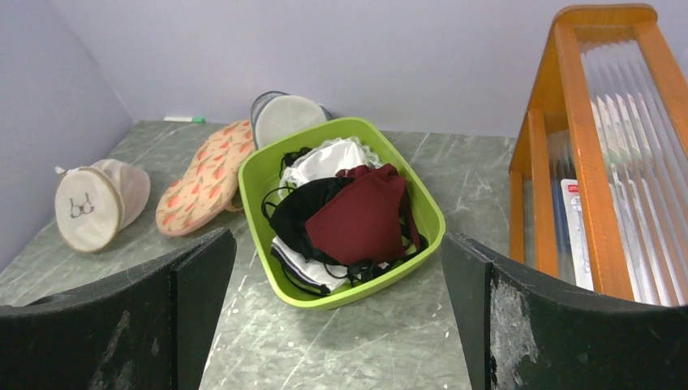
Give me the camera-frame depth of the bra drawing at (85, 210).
I'd estimate 25.6 inches.

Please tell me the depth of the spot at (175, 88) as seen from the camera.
Roughly 33.7 inches.

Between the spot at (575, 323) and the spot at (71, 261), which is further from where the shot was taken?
That would be the spot at (71, 261).

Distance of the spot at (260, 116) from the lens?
The spot at (260, 116) sits about 27.7 inches away.

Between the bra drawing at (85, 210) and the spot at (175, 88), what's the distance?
About 14.1 inches apart.

